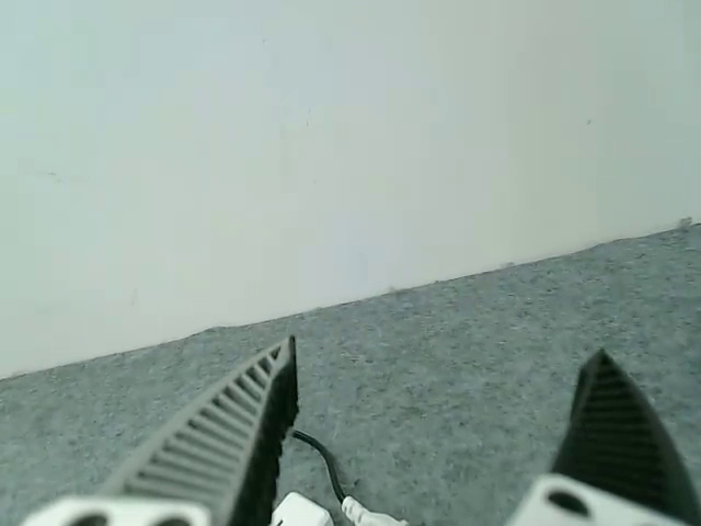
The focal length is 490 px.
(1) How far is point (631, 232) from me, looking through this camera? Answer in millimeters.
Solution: I'd estimate 505 mm.
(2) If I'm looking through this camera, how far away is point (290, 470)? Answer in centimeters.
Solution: 31 cm from the camera.
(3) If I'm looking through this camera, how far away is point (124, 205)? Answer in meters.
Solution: I'd estimate 0.43 m.
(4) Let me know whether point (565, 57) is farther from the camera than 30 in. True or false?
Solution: False.
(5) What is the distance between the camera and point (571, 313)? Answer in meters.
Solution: About 0.41 m from the camera.
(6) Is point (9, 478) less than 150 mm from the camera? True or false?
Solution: False.
